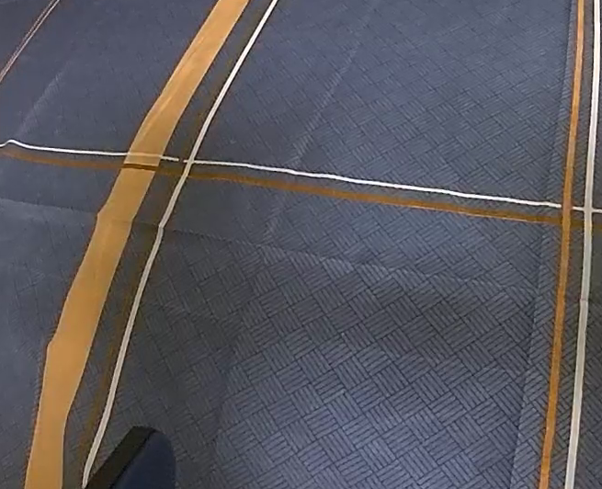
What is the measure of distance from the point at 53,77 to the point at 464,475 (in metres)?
0.379

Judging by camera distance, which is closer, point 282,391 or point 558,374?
point 558,374

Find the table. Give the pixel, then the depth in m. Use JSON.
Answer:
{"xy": [373, 211], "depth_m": 0.252}

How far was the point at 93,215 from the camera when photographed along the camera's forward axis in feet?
0.994

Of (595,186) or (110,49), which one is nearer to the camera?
(595,186)

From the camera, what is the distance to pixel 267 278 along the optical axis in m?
0.252

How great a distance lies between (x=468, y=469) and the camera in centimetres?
19.0

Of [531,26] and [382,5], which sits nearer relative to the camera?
[531,26]

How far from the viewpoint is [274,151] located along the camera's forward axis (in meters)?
0.285

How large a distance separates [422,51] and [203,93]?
12.8cm

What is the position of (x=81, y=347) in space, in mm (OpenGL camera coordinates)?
(-111, -49, -265)

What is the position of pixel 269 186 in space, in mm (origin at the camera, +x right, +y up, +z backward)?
(-16, 28, -276)

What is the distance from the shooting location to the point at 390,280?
235mm

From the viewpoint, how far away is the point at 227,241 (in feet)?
0.877

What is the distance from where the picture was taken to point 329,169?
271 millimetres

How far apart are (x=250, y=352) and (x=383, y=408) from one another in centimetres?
6.2

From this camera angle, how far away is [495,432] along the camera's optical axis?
193mm

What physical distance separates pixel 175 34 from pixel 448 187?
0.740 feet
